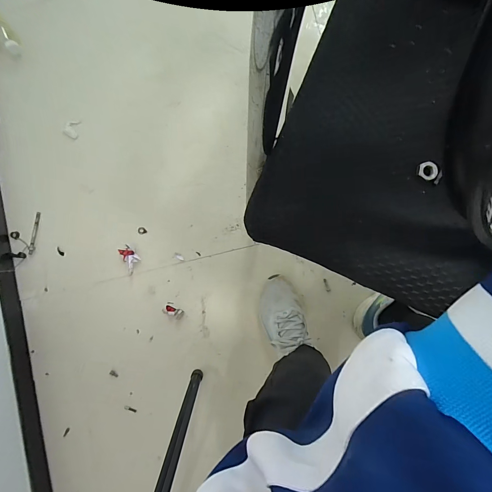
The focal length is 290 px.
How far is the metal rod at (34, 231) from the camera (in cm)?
76.4
